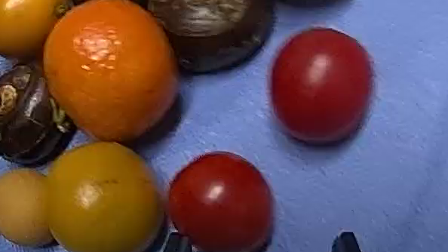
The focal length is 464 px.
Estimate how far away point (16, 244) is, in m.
0.158
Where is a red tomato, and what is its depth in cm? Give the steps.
Location: (321, 83)
Edges: (321, 28), (321, 146)
Size in pixels = 146 − 28 = 118 px
Actual size ≈ 3.4 cm
Depth = focal length × actual size ÷ size in pixels = 464 × 3.4 ÷ 118 = 13.4 cm
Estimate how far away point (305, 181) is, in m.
0.143
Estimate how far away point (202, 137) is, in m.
0.155
